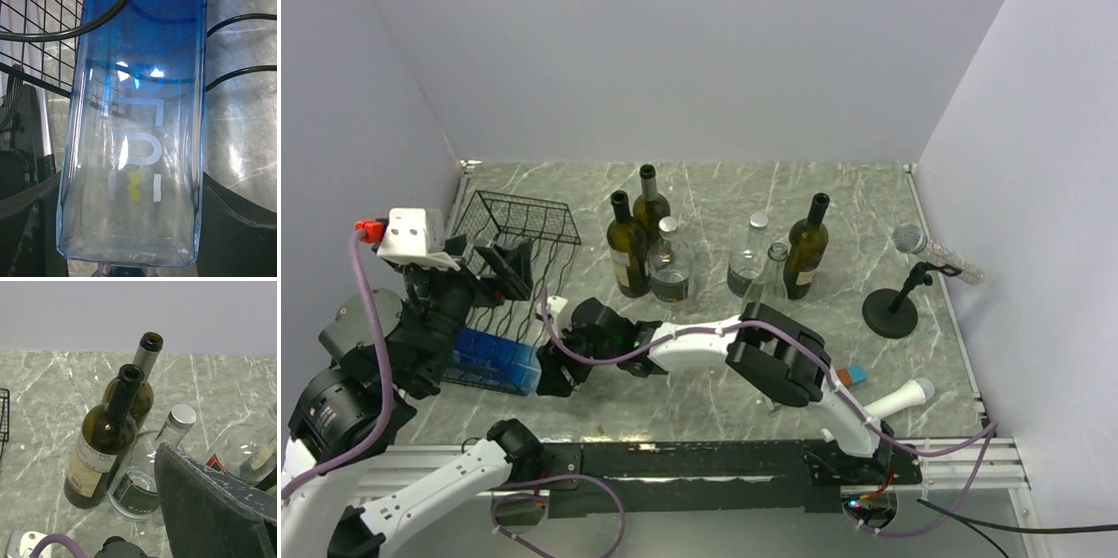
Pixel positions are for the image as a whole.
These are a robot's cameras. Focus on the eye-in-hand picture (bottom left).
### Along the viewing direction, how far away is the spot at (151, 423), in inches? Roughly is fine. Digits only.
30

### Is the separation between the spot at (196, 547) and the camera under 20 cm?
Yes

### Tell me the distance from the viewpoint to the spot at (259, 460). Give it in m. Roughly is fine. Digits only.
0.58

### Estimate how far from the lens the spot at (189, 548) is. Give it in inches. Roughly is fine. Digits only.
4

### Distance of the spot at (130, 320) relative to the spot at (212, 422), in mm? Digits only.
295

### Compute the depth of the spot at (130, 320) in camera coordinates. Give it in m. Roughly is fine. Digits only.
0.81

